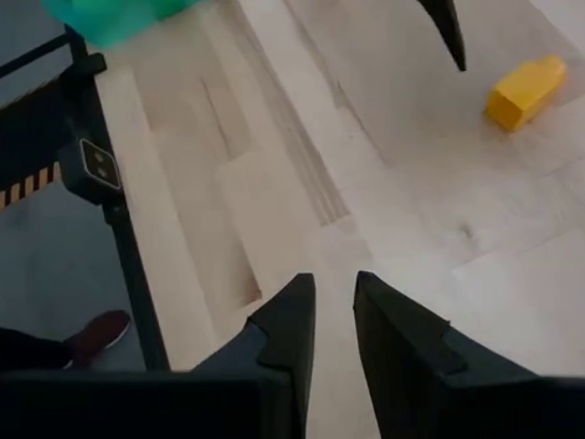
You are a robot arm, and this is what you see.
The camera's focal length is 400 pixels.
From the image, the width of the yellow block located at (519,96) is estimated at 4 cm.
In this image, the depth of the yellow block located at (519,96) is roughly 30 cm.
